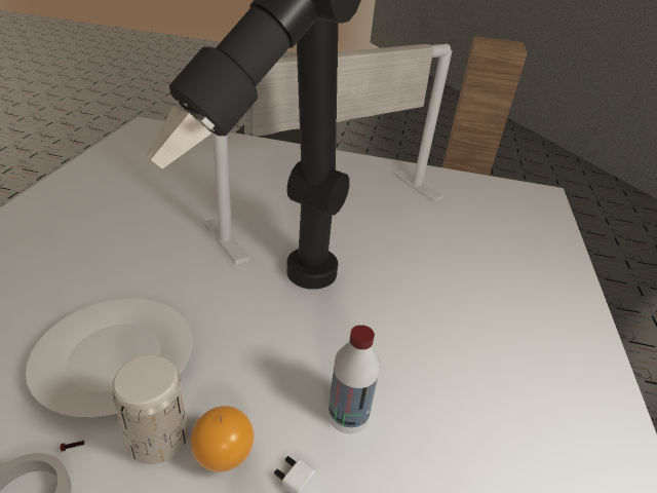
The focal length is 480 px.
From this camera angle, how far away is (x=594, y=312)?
0.933m

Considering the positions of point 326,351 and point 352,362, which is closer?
point 352,362

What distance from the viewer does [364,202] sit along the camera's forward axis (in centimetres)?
119.7

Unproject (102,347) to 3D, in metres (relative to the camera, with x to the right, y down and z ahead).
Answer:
(-0.357, 0.159, 0.762)

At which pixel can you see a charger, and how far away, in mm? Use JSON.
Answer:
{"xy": [297, 476], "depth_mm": 605}

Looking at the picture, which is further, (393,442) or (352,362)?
(393,442)

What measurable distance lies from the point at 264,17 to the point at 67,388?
0.572 meters

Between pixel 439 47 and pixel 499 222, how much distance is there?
42.9 centimetres

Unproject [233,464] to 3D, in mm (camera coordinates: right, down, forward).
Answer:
(-117, 268, 594)

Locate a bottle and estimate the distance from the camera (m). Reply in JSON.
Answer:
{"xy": [354, 381], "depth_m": 0.614}

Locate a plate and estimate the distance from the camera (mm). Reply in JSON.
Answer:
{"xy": [99, 350], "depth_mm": 757}

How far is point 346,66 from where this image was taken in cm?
93.1

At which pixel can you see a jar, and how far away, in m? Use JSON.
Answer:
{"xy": [151, 409], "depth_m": 0.560}

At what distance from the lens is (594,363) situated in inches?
32.55

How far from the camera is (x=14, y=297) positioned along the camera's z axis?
0.841 m

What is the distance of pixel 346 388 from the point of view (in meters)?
0.626

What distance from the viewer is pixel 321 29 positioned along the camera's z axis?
2.078 feet

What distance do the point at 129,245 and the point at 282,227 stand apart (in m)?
0.320

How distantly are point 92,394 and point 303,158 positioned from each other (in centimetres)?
47.0

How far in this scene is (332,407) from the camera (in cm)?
67.1

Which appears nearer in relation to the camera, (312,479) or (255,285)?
(312,479)
